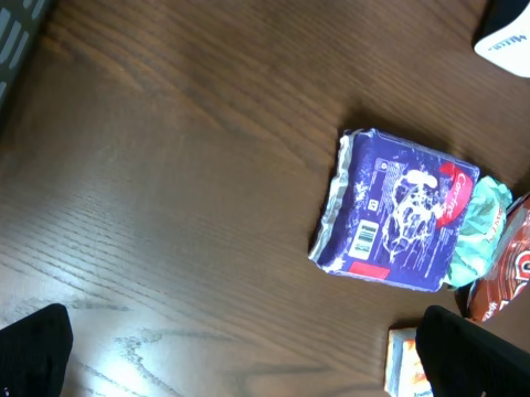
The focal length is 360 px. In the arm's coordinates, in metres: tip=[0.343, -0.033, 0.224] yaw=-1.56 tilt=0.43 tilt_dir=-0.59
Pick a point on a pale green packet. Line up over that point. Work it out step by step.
Pale green packet: pixel (490, 200)
Spot straight below the gripper: (174, 210)
Gap right in the picture ≈ 0.302 m
Gap up in the picture ≈ 0.009 m
Picture right, in the arm's axes = (cos(yaw), sin(yaw)) = (cos(-1.56), sin(-1.56)) = (0.011, -1.000)
Picture up, in the arm's axes = (-sin(yaw), cos(yaw)) = (1.000, 0.011)
Move = gap right × picture right + gap up × picture up = 0.302 × (0.011, -1.000) + 0.009 × (1.000, 0.011) = (0.012, -0.302) m
New position = tip + move = (0.343, -0.033) + (0.012, -0.302) = (0.355, -0.335) m
Length of the move = √(0.012² + (-0.302)²) = 0.302 m
Already lined up (within 0.02 m)? 0.302 ≥ 0.02, so no
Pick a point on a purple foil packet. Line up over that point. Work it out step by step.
Purple foil packet: pixel (400, 193)
Spot straight below the gripper: (174, 210)
Gap right in the picture ≈ 0.183 m
Gap up in the picture ≈ 0.019 m
Picture right, in the arm's axes = (cos(yaw), sin(yaw)) = (cos(-1.56), sin(-1.56)) = (0.011, -1.000)
Picture up, in the arm's axes = (-sin(yaw), cos(yaw)) = (1.000, 0.011)
Move = gap right × picture right + gap up × picture up = 0.183 × (0.011, -1.000) + 0.019 × (1.000, 0.011) = (0.021, -0.183) m
New position = tip + move = (0.343, -0.033) + (0.021, -0.183) = (0.364, -0.216) m
Length of the move = √(0.021² + (-0.183)²) = 0.184 m
Already lined up (within 0.02 m)? 0.184 ≥ 0.02, so no
